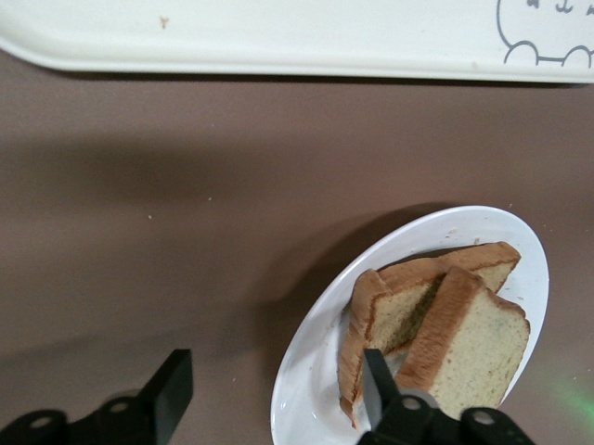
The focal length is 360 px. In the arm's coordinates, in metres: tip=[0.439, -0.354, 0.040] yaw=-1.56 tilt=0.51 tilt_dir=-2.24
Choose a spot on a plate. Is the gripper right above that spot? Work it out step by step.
Plate: pixel (310, 380)
Going straight down, the gripper lands at: (249, 308)
Gap right in the picture ≈ 0.030 m
Gap up in the picture ≈ -0.052 m
Picture right, in the arm's axes = (cos(yaw), sin(yaw)) = (cos(-1.56), sin(-1.56)) = (0.011, -1.000)
Picture up, in the arm's axes = (-sin(yaw), cos(yaw)) = (1.000, 0.011)
Move = gap right × picture right + gap up × picture up = 0.030 × (0.011, -1.000) + (-0.052) × (1.000, 0.011) = (-0.052, -0.031) m
New position = tip + move = (0.439, -0.354) + (-0.052, -0.031) = (0.387, -0.385) m
Length of the move = √((-0.052)² + (-0.031)²) = 0.061 m
Lined up (within 0.02 m)? 0.061 ≥ 0.02, so no
